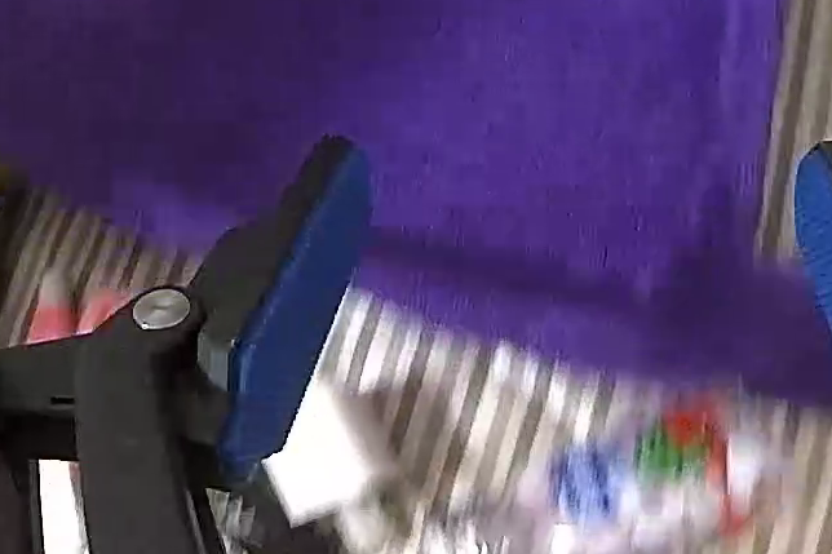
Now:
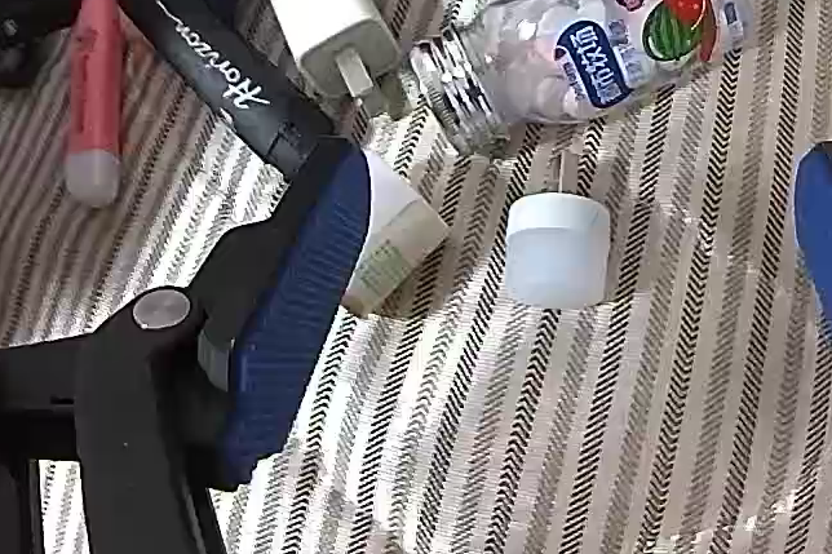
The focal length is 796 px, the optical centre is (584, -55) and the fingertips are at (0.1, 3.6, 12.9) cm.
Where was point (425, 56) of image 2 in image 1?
[437, 531]
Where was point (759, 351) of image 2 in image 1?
out of view
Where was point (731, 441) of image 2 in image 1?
out of view
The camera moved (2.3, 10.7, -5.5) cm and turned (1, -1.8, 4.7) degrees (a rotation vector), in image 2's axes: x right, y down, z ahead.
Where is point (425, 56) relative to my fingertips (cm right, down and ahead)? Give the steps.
In image 1: (437, 531)
Lens distortion: too large to triangulate
Depth by eye ≈ 18.3 cm
Right of the camera = (x - centre x) · depth / focal length = (425 - 584) · 18.3 / 796 = -3.7 cm
Down from the camera = (y - centre y) · depth / focal length = (56 - (-55)) · 18.3 / 796 = 2.6 cm
From the fingertips = (right, down, depth) - fingertips = (-3.7, 2.6, 18.3) - (0.1, 3.6, 12.9) = (-3.8, -1.0, 5.4) cm
Between the fingers? no
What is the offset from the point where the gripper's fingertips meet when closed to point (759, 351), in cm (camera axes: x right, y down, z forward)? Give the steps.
In image 1: out of view, so can't triangulate
Depth by eye ≈ 15.9 cm
Right of the camera ≈ 3.9 cm
Down from the camera ≈ 9.1 cm
From the fingertips = (right, down, depth) - fingertips = (3.9, 9.1, 15.9) - (0.1, 3.6, 12.9) = (3.8, 5.5, 3.0) cm
Between the fingers? no
